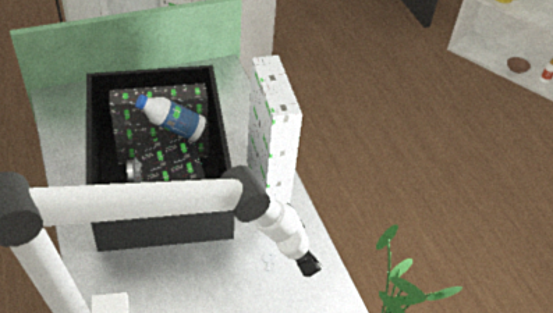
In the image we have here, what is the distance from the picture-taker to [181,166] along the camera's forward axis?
57.69 inches

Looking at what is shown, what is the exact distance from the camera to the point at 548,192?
2.566m

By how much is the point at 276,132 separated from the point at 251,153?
0.816ft

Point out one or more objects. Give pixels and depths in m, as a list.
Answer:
- bottle (172,117): 1.424 m

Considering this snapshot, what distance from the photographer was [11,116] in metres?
2.663

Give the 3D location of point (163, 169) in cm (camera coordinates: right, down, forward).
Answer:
(-25.3, 2.7, 146.6)

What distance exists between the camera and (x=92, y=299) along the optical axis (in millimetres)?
1277

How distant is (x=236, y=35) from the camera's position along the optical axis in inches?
73.71

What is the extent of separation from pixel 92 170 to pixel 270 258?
16.65 inches

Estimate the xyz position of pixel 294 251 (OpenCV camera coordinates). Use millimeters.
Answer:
(28, 147, 1019)

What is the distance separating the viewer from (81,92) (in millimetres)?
1758

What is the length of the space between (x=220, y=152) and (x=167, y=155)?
12.3 centimetres

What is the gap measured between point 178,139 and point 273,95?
0.971 ft

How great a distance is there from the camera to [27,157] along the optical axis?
2506mm

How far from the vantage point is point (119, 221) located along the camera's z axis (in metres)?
1.338
